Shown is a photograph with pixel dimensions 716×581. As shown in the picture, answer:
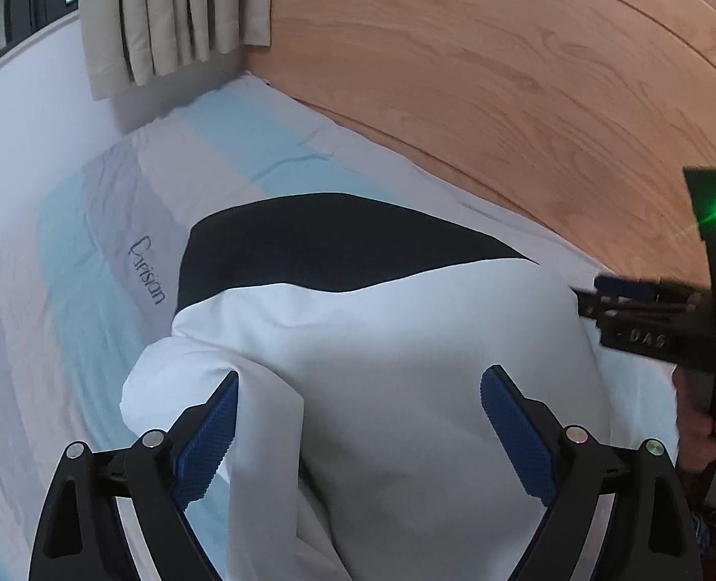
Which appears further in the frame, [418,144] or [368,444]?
[418,144]

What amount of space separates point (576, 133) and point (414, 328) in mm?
369

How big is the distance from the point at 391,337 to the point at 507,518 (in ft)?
0.399

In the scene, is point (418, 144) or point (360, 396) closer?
point (360, 396)

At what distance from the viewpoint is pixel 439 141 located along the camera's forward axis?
1.575 feet

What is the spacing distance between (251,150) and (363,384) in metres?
0.526

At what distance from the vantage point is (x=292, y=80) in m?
0.621

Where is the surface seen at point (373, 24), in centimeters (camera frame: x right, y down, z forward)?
(2.3, -46.3, 40.0)

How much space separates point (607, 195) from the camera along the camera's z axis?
314mm

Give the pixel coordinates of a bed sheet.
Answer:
[87,282]

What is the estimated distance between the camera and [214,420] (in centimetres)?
8.3

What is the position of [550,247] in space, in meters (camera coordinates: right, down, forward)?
(0.276, -0.062, 0.387)

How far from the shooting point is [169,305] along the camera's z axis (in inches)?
14.18

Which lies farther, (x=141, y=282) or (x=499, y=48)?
(x=141, y=282)

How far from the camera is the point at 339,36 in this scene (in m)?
0.457

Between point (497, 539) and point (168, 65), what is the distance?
851 mm

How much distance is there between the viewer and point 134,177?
0.486 meters

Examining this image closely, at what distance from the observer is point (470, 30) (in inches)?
12.17
